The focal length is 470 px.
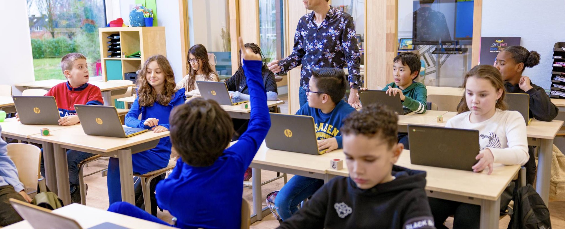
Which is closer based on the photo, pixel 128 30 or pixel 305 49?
pixel 305 49

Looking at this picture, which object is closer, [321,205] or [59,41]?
[321,205]

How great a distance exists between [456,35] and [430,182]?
10.1 ft

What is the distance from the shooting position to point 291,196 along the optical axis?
2.39m

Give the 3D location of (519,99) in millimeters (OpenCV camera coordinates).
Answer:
(1377, -86, 2734)

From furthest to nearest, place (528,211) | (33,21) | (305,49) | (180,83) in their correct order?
(33,21) > (180,83) > (305,49) > (528,211)

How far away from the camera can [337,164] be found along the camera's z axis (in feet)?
6.35

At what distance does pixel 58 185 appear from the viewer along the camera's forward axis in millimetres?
2844

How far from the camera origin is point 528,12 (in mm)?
4105

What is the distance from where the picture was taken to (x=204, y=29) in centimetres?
616

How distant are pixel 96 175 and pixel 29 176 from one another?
1.94 meters

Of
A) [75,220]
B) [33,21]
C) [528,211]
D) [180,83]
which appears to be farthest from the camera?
[33,21]

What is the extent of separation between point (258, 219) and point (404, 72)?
4.74 feet

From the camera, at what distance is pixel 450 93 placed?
4.16 metres

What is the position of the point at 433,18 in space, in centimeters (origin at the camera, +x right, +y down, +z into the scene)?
(145, -92, 452)

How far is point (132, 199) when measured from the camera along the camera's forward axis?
104 inches

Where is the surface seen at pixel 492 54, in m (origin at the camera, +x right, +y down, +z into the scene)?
(1.90, -0.54, 4.25)

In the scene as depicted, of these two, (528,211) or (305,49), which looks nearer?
(528,211)

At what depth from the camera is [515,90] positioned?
316 centimetres

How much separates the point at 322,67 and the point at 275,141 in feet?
4.30

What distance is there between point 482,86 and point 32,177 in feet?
7.03

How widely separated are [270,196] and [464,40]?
2683 mm

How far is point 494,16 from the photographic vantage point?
14.0 feet
